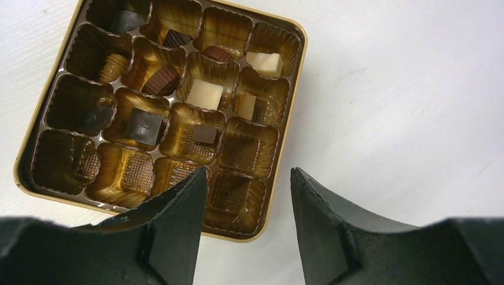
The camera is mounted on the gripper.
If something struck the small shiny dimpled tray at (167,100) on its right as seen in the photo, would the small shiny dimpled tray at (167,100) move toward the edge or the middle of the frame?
the edge
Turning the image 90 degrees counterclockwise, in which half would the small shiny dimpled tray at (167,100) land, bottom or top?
bottom
